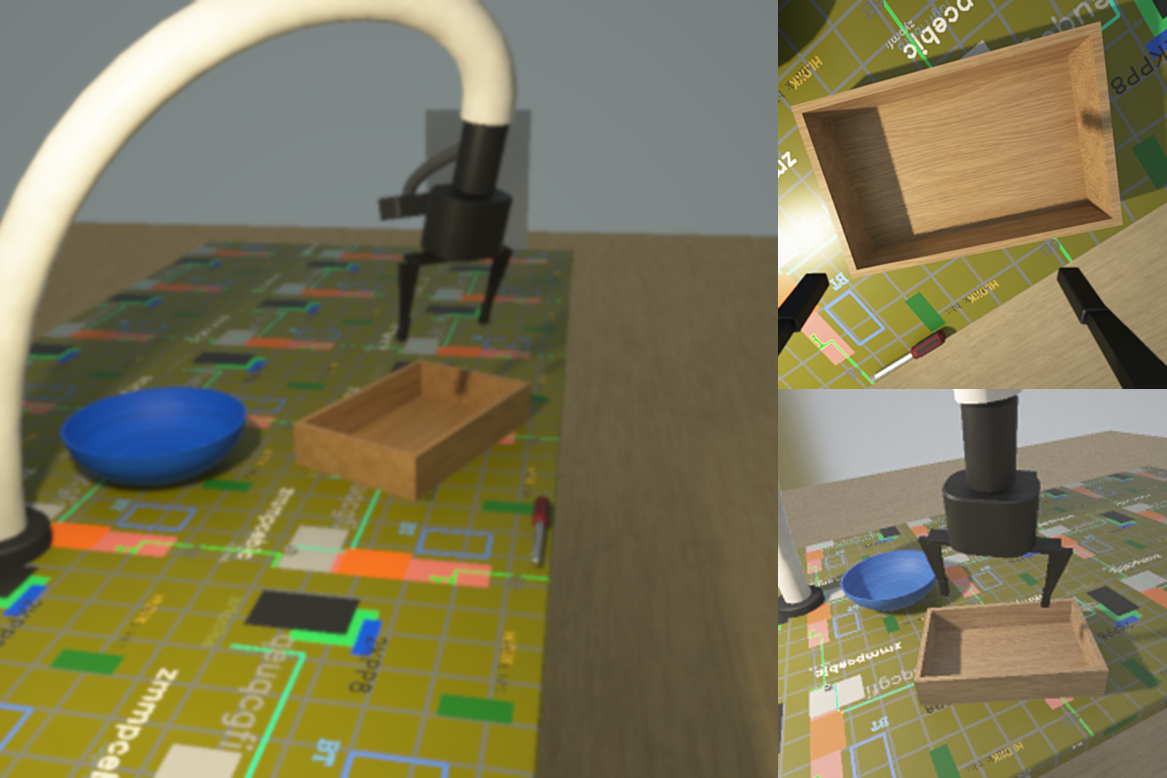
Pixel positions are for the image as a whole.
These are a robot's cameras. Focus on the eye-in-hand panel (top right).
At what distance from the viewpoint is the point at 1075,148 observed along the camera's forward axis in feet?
0.775

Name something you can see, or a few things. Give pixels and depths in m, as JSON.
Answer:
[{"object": "tray", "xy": [968, 154], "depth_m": 0.237}, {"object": "screwdriver", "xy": [916, 353], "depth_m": 0.272}]

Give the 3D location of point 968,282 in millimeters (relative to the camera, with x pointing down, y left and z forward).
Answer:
(98, 5, 269)

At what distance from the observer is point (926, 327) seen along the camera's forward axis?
281mm

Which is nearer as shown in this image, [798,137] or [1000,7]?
[1000,7]

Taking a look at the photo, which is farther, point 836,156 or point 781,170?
point 781,170

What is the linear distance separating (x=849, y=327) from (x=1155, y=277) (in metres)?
1.154

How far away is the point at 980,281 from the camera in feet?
0.881

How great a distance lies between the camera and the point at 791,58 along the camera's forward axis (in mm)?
220

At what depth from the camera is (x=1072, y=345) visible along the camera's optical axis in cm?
107.9

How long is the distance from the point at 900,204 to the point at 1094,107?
193 millimetres

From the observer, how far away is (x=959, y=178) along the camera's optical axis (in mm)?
242

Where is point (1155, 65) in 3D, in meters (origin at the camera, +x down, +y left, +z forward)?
(-0.115, -0.162, 0.225)

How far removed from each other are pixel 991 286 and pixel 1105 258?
89.5cm

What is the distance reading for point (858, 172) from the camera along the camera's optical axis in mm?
240

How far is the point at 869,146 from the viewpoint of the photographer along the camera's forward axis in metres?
0.234

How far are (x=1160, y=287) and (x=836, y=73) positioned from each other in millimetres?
1285
